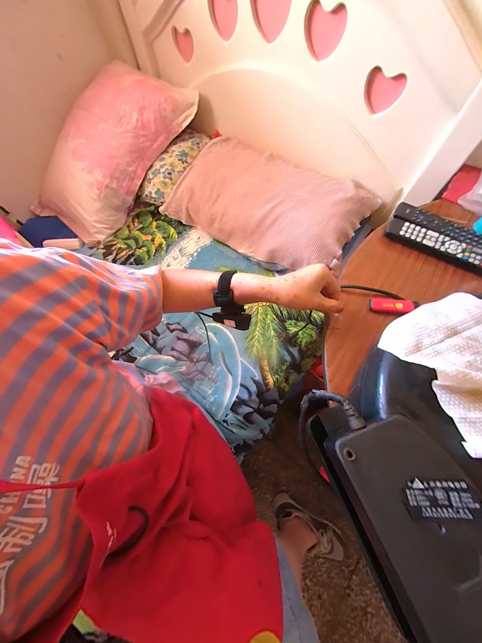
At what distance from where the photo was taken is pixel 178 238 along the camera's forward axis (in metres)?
0.838

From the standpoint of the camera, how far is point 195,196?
78.7 centimetres

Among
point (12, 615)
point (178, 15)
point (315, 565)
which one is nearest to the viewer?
point (12, 615)

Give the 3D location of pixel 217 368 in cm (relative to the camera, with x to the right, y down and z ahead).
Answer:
(-7.1, 14.2, 65.5)

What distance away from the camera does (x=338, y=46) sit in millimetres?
524

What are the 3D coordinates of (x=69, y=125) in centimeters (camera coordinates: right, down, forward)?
(-59.6, -67.9, 74.8)

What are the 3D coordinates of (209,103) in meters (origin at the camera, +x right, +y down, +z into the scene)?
(-0.114, -0.794, 0.787)

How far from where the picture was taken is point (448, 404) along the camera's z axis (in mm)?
217

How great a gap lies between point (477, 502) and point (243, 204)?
2.589 feet

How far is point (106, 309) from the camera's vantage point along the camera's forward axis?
256mm

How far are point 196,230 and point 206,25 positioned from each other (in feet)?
1.811

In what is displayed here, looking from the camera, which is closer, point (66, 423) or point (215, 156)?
point (66, 423)

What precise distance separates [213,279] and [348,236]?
48.1cm

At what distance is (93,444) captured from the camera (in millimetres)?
240

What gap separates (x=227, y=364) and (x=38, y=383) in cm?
48.4

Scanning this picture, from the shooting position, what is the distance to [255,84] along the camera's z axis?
2.242 ft

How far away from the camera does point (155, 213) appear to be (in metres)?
0.875

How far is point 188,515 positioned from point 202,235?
829 mm

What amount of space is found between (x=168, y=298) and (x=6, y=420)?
251mm

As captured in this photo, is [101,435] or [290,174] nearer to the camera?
[101,435]

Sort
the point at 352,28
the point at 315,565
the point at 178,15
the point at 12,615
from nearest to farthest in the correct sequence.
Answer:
the point at 12,615 < the point at 352,28 < the point at 178,15 < the point at 315,565

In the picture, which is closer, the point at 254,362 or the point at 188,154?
the point at 254,362

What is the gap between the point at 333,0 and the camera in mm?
470
